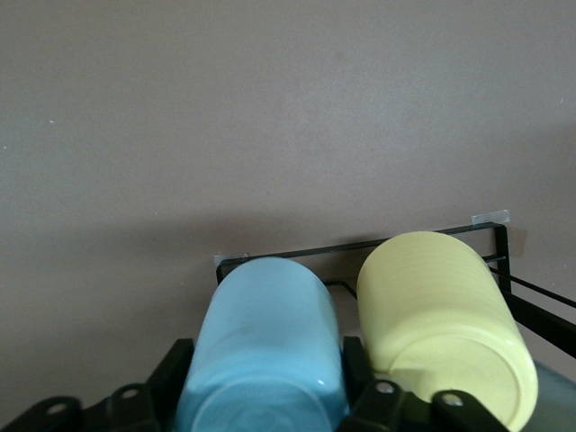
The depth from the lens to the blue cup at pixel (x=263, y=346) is 11.2 cm.
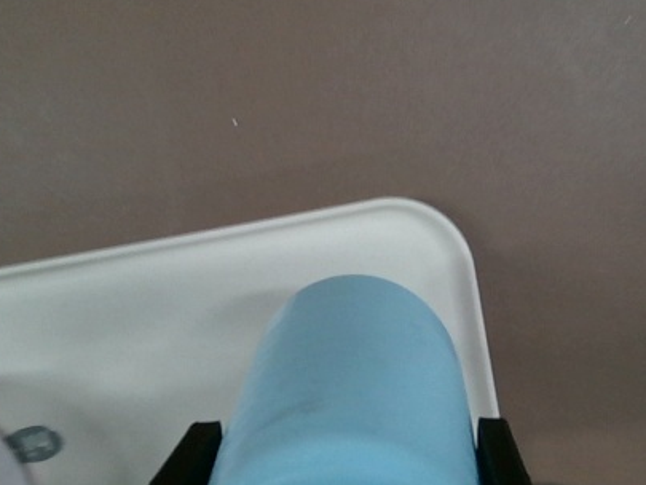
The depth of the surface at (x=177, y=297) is 27.3 cm.
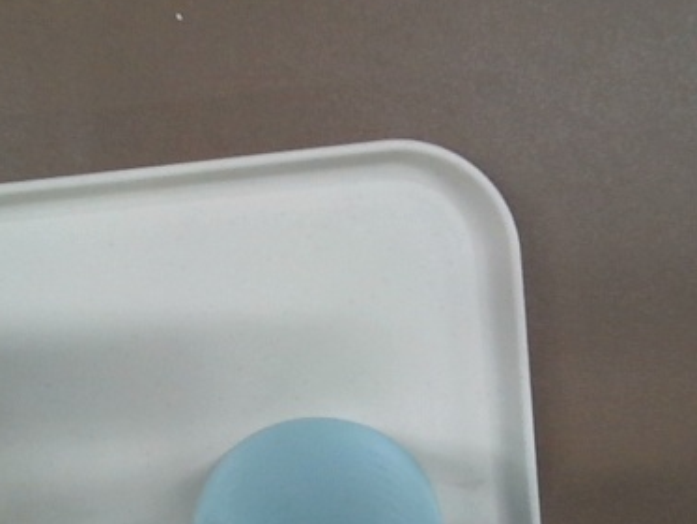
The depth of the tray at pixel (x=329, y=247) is 21.2 cm.
